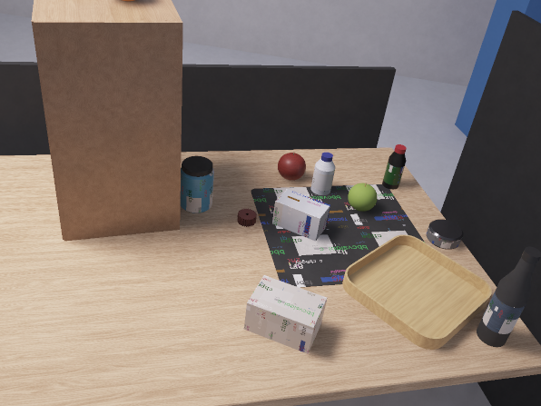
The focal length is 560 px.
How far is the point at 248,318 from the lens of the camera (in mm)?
1087

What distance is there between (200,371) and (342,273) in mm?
415

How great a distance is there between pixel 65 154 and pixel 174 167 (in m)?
0.23

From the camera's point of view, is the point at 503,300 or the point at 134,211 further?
the point at 134,211

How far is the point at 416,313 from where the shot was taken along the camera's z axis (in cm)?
119.1

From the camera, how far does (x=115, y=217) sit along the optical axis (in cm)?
126.4

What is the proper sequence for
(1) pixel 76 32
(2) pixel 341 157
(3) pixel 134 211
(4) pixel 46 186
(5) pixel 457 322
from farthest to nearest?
(2) pixel 341 157, (4) pixel 46 186, (3) pixel 134 211, (5) pixel 457 322, (1) pixel 76 32

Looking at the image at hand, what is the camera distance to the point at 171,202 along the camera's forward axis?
128.4cm

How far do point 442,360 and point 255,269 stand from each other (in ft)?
1.42

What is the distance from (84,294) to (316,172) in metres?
0.67

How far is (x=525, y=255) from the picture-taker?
1.03 m

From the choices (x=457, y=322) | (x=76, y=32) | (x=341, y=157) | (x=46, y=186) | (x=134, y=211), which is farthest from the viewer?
(x=341, y=157)

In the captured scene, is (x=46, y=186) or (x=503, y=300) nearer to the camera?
(x=503, y=300)

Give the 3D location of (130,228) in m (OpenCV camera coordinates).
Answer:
(-0.326, 0.059, 1.294)

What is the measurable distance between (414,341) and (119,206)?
2.280 feet

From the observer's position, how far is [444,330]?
1.16 m

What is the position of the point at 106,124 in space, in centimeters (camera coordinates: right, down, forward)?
(-33.2, -15.8, 112.5)

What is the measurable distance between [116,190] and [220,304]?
34.1cm

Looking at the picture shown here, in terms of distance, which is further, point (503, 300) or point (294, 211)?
point (294, 211)

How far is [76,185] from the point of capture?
118.7cm

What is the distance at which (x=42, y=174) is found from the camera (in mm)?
1461

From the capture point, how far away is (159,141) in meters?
1.18

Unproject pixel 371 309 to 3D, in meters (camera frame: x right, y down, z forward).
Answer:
(0.214, 0.224, 1.182)
